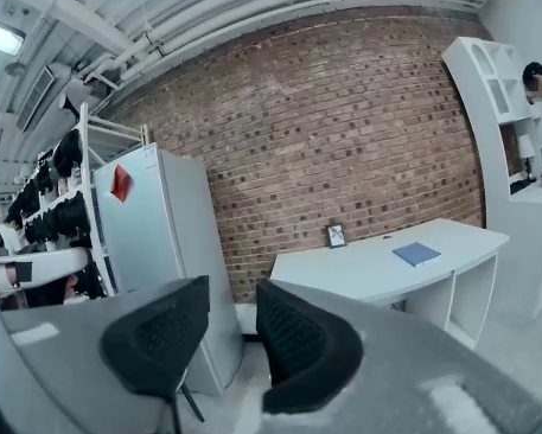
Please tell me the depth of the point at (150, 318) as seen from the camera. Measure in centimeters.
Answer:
approx. 6 centimeters
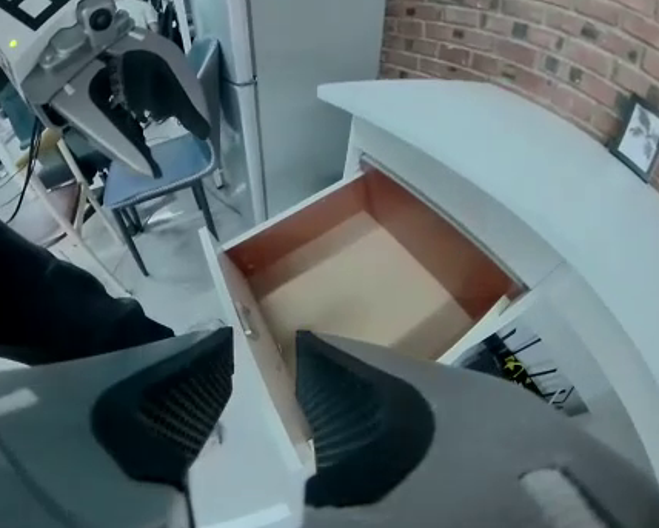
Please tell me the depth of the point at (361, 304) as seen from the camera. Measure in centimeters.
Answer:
approx. 39 centimeters
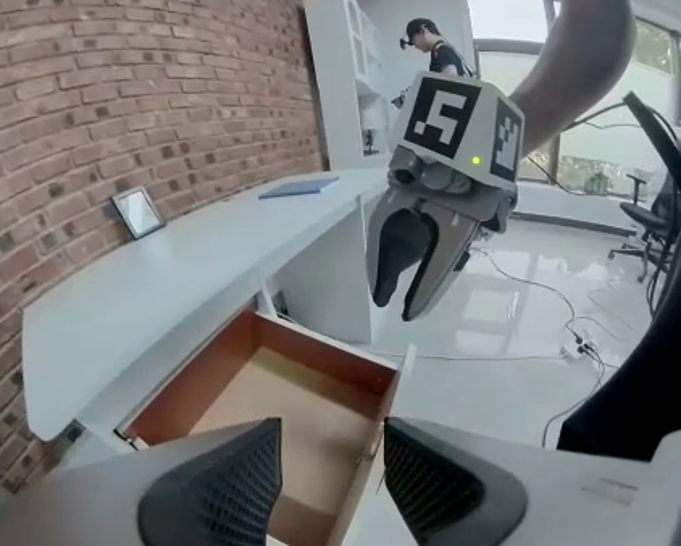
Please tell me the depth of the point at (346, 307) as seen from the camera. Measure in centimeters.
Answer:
approx. 103 centimeters
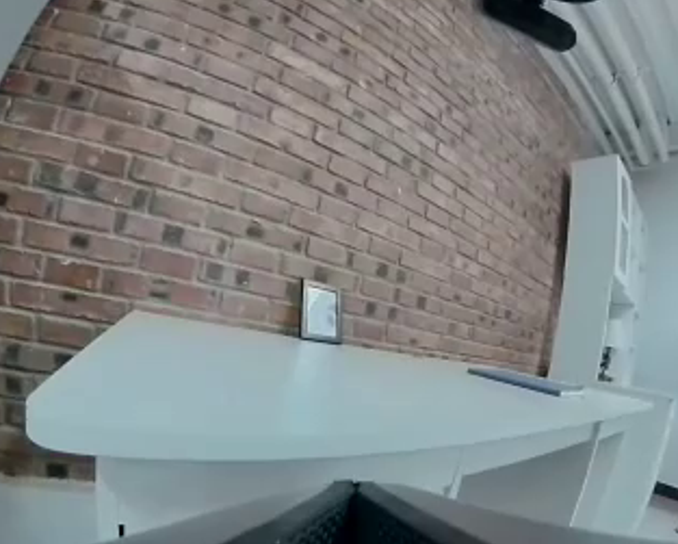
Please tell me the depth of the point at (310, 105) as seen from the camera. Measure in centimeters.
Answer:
approx. 82 centimeters
